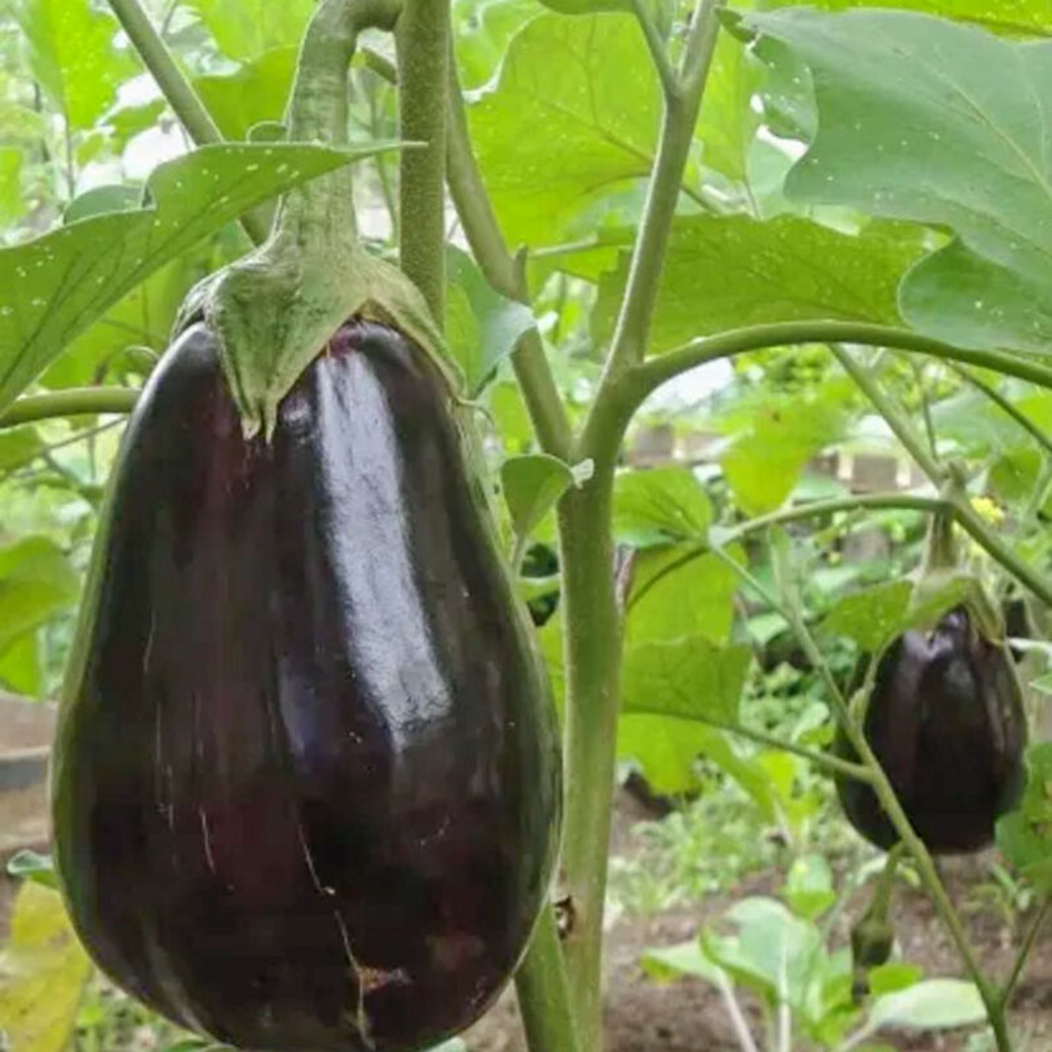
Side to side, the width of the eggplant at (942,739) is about 0.10 m.
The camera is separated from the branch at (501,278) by 1.17 m.
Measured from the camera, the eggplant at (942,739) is 1.56 m away.
